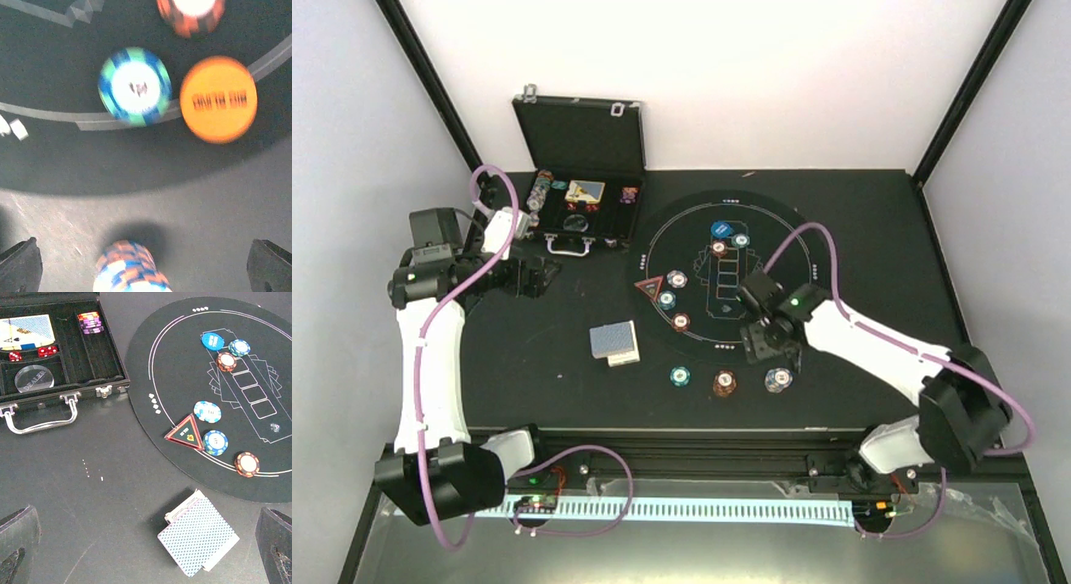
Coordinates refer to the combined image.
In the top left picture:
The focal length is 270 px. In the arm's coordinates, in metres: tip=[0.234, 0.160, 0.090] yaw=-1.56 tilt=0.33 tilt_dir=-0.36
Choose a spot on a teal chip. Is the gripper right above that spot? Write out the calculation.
Teal chip: pixel (135, 85)
Where the gripper would land: (129, 196)
Gap right in the image ≈ 0.004 m
Gap up in the image ≈ 0.069 m
Image right, in the arm's axes = (cos(yaw), sin(yaw)) = (cos(-1.56), sin(-1.56)) = (0.011, -1.000)
Image up, in the arm's axes = (-sin(yaw), cos(yaw)) = (1.000, 0.011)
Move = gap right × image right + gap up × image up = 0.004 × (0.011, -1.000) + 0.069 × (1.000, 0.011) = (0.069, -0.003) m
Goal = tip + move = (0.234, 0.160) + (0.069, -0.003) = (0.303, 0.157) m
Distance to move = √(0.069² + (-0.003)²) = 0.069 m
Lined up (within 0.02 m)? 0.069 ≥ 0.02, so no
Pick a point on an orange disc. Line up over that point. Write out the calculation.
Orange disc: pixel (218, 98)
Where the gripper would land: (129, 196)
Gap right in the image ≈ 0.056 m
Gap up in the image ≈ 0.062 m
Image right, in the arm's axes = (cos(yaw), sin(yaw)) = (cos(-1.56), sin(-1.56)) = (0.011, -1.000)
Image up, in the arm's axes = (-sin(yaw), cos(yaw)) = (1.000, 0.011)
Move = gap right × image right + gap up × image up = 0.056 × (0.011, -1.000) + 0.062 × (1.000, 0.011) = (0.063, -0.055) m
Goal = tip + move = (0.234, 0.160) + (0.063, -0.055) = (0.297, 0.105) m
Distance to move = √(0.063² + (-0.055)²) = 0.084 m
Lined up before the move (within 0.02 m)? 0.084 ≥ 0.02, so no
